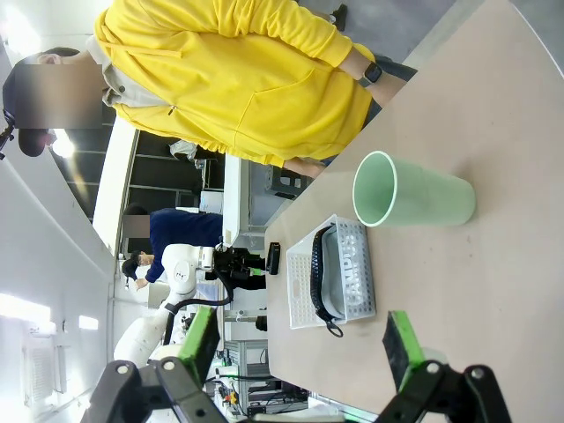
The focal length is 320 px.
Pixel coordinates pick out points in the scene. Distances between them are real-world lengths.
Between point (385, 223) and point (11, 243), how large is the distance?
9.217 ft

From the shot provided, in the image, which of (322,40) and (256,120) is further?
(256,120)

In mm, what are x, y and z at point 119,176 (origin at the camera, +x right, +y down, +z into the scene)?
(-2857, -737, 5074)

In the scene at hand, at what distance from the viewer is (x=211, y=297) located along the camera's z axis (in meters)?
2.34

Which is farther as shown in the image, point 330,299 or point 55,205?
point 55,205

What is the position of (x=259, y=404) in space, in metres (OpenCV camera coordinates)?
(-0.180, 1.436, 2.194)

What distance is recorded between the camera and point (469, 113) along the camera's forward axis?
39.1 centimetres

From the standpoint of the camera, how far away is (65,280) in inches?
118.78

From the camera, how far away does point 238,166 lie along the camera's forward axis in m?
2.16

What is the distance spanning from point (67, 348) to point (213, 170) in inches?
144.14

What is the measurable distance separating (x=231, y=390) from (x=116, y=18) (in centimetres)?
242.8

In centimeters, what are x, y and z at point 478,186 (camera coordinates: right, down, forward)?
(26.6, -4.4, 37.6)

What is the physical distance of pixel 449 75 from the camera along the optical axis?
0.42 m

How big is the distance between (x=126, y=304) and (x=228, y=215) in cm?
407.3

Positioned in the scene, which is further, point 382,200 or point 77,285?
point 77,285

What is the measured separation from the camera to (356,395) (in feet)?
1.97

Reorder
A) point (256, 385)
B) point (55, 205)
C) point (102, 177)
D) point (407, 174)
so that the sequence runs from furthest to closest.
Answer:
point (102, 177), point (55, 205), point (256, 385), point (407, 174)

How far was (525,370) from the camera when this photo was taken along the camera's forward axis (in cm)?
26.9

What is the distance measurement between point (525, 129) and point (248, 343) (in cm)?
248.0

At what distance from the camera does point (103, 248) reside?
465.8 cm

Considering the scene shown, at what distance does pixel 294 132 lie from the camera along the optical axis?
0.75 meters

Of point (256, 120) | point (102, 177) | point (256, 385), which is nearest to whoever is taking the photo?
point (256, 120)

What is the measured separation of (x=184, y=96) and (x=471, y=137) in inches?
22.87
